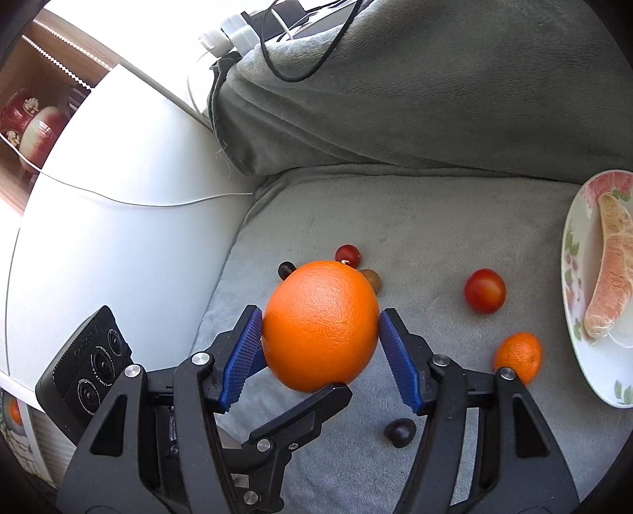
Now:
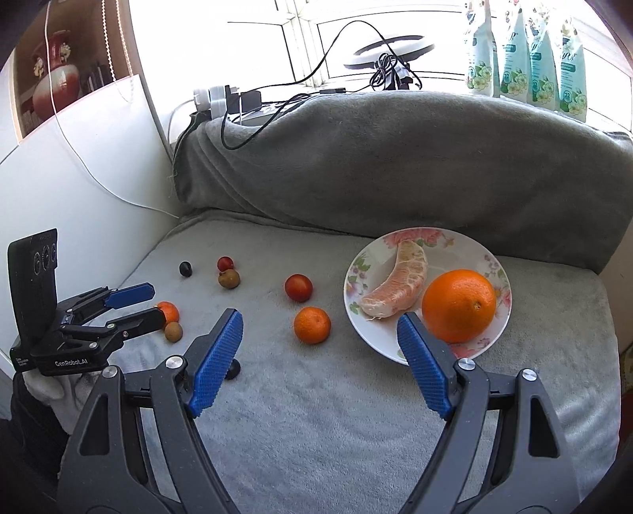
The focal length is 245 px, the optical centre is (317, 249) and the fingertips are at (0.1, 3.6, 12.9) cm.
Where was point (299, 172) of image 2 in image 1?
[440, 92]
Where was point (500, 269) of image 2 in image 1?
out of view
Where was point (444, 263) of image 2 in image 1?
out of view
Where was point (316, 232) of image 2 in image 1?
[467, 176]
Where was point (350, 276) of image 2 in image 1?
[566, 272]
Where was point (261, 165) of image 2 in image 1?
[362, 92]
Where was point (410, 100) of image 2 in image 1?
out of view
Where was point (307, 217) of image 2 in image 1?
[452, 157]
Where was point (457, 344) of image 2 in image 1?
out of view
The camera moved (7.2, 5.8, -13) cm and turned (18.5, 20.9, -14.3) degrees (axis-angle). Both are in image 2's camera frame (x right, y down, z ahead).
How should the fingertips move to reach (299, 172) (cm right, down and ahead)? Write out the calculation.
In image 1: (440, 92)
Lens distortion: too large to triangulate
Depth: about 30.6 cm
Right of the camera: about -2.4 cm
Down from the camera: about -10.0 cm
Offset = (right, down, depth) - fingertips = (-2.4, -10.0, 30.6) - (0.1, 3.6, 12.9) = (-2.5, -13.6, 17.7) cm
Between the fingers? no
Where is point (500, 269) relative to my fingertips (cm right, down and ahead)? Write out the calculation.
In image 1: out of view, so can't triangulate
Depth: about 21.2 cm
Right of the camera: about 19.9 cm
Down from the camera: about 2.2 cm
Offset = (right, down, depth) - fingertips = (19.9, 2.2, 21.2) - (0.1, 3.6, 12.9) = (19.8, -1.4, 8.3) cm
Between the fingers? no
